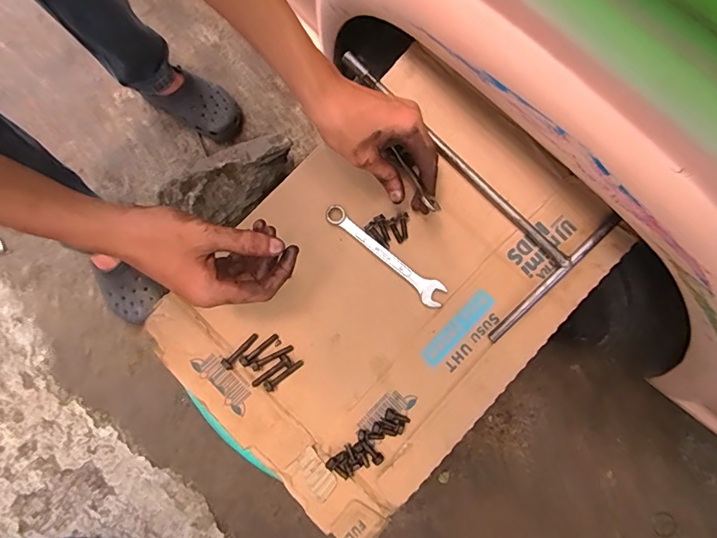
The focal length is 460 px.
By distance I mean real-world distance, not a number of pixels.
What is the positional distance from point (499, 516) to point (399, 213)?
0.669 metres

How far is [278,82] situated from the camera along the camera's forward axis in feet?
3.243

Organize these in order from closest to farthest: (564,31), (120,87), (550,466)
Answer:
1. (564,31)
2. (550,466)
3. (120,87)

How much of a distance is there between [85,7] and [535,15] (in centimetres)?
70.9

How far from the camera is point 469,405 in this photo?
428mm

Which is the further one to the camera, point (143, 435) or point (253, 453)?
point (143, 435)

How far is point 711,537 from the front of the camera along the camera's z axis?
837 mm

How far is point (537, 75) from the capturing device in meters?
0.339

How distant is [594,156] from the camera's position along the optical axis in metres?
0.344

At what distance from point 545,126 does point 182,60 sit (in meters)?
0.920

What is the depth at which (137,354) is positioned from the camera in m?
0.912

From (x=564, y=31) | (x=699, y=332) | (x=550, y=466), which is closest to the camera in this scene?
(x=564, y=31)

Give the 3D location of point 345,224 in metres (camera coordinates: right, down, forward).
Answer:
(-0.012, -0.043, 0.453)

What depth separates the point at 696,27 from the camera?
9.67 inches

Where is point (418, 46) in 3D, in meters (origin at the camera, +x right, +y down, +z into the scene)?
(0.060, -0.221, 0.452)

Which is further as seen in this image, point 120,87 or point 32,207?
point 120,87

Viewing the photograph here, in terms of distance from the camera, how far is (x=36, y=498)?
892mm

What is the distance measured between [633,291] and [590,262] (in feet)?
0.332

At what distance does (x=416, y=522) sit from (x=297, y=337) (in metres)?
0.583

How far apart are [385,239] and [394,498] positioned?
0.236m

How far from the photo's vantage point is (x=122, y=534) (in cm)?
87.1

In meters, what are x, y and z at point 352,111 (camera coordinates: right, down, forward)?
(-0.004, -0.126, 0.368)

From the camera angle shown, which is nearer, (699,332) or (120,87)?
(699,332)
